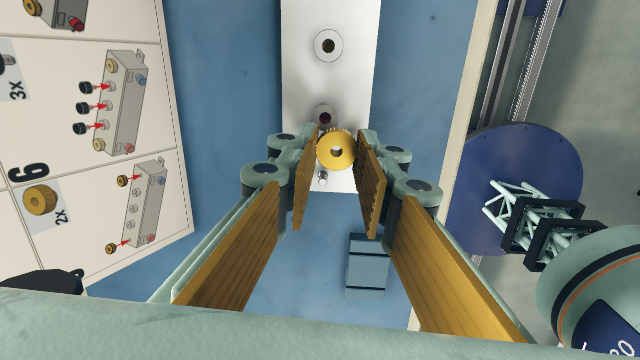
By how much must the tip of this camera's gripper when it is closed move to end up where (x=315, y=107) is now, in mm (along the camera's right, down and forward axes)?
(-15, -43, 34)

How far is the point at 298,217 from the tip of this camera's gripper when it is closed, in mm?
71

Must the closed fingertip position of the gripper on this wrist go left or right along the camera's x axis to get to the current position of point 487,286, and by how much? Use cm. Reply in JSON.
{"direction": "right", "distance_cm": 3.1}

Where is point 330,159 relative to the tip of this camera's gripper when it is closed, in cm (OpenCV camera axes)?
(-0.4, 0.0, 1.3)

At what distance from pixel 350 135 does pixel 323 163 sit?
0.028 metres

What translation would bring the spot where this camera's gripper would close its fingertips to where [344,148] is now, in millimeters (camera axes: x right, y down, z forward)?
(6, -7, 9)

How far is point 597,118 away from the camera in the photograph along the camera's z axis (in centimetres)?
112.6

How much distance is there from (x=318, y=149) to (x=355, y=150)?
1.03 inches

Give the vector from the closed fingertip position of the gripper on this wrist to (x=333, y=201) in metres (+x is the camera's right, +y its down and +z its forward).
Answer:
(0.005, 0.040, 0.147)

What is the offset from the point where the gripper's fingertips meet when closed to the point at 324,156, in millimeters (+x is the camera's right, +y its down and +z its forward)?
(-8, -2, 12)

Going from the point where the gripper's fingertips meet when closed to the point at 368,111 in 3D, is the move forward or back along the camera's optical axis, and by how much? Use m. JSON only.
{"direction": "forward", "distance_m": 0.042}

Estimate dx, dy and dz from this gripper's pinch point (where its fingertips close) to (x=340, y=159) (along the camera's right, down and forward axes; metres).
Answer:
(0.004, 0.000, 0.012)

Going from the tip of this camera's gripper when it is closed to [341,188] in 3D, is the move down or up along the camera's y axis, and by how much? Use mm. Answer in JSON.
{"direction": "down", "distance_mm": 23}

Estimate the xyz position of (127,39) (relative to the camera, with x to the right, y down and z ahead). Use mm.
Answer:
(-164, -120, 251)

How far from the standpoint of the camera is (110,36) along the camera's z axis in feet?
0.789

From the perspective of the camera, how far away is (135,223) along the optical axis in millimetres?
298

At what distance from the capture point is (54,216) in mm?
239

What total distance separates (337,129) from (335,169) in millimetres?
29

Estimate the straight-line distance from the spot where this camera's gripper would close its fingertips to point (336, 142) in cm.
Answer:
1.4

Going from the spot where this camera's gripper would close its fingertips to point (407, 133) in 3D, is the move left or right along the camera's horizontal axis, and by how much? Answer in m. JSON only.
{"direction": "right", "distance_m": 0.081}
